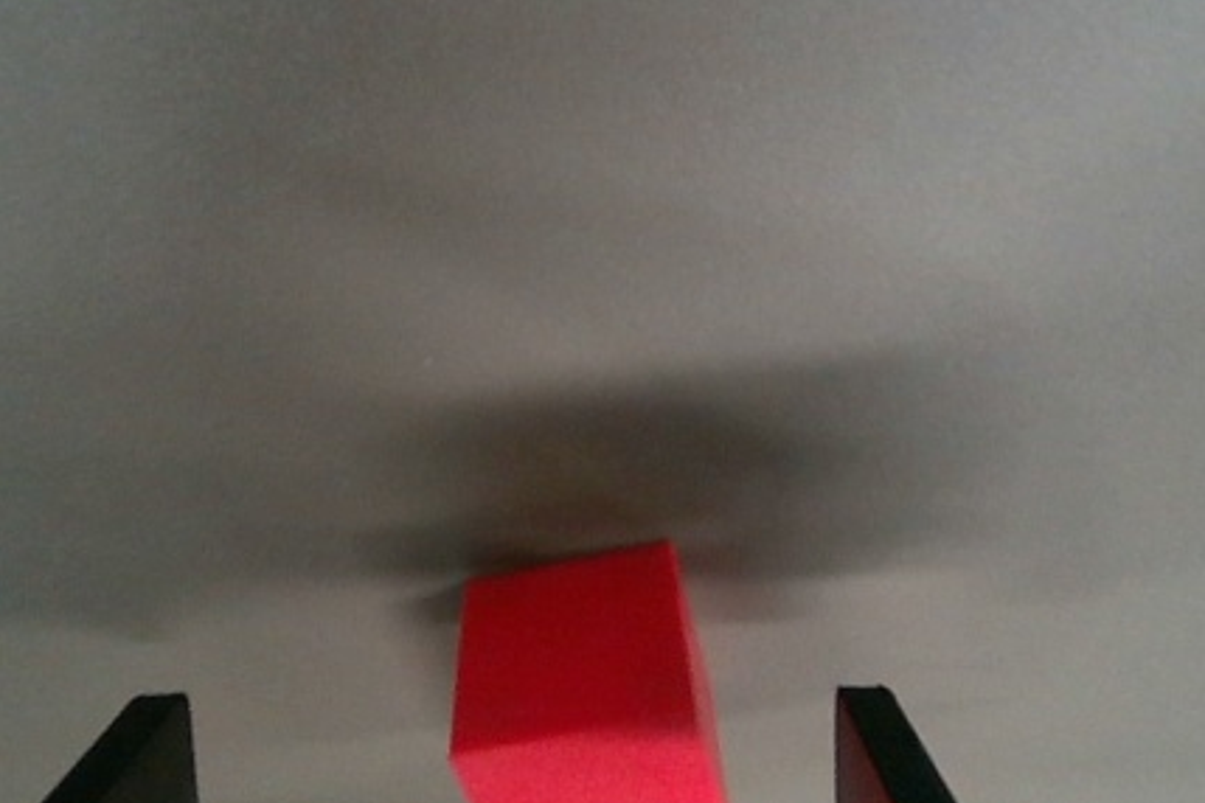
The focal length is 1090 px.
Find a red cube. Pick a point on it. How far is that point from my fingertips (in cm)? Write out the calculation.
Where the fingertips would meet: at (516, 706), depth ≈ 16.4 cm
Red cube: at (585, 748), depth ≈ 14.9 cm
Ahead = object depth − fingertip depth = 14.9 − 16.4 = -1.5 cm
Right of the fingertips ≈ 1.0 cm
Down from the fingertips ≈ 0.1 cm
Total distance = √(ahead² + right² + down²) = √((-1.5)² + 1.0² + 0.1²) = 1.8 cm
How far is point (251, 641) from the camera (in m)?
0.18
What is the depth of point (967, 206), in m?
0.14
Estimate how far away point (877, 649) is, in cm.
18.5
